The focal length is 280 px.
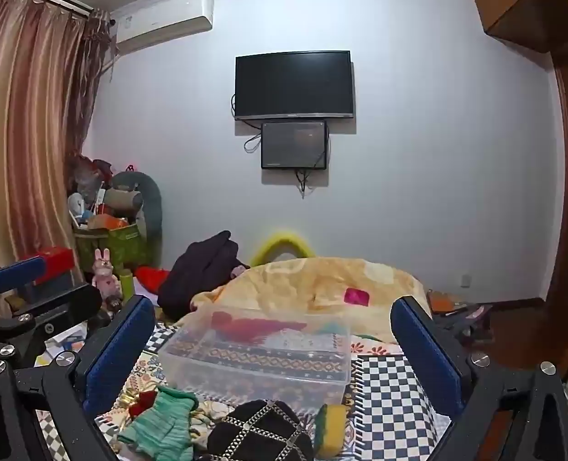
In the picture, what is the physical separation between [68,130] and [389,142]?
2.337 m

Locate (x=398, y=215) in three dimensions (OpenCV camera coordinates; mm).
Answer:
(721, -87, 1667)

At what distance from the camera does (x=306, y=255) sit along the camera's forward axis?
178.2cm

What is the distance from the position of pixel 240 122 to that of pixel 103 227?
3.618ft

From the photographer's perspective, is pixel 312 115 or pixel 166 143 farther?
pixel 166 143

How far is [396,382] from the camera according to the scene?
366 millimetres

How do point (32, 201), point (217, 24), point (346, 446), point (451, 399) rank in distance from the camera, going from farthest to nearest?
point (217, 24), point (32, 201), point (346, 446), point (451, 399)

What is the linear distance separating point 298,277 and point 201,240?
1116mm

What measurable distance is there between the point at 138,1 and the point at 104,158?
144.4 cm

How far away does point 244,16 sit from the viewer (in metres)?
1.549

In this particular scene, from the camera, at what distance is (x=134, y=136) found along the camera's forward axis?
6.065 ft

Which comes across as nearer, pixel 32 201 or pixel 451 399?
pixel 451 399

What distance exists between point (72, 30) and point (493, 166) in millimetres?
3356

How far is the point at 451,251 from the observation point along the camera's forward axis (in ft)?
5.417

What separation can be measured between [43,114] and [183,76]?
1.063 m

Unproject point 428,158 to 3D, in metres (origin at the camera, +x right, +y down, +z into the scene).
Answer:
(0.908, -0.438, 1.560)

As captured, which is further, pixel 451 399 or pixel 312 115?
pixel 312 115

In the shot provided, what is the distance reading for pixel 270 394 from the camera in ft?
1.053

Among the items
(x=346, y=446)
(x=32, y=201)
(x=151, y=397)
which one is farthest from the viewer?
(x=32, y=201)

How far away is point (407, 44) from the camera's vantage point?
1.422 meters

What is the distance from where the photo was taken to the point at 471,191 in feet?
5.073

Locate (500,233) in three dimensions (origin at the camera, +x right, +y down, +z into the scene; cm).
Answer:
(152.9, 3.7, 155.7)

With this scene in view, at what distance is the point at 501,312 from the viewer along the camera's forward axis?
1608 mm
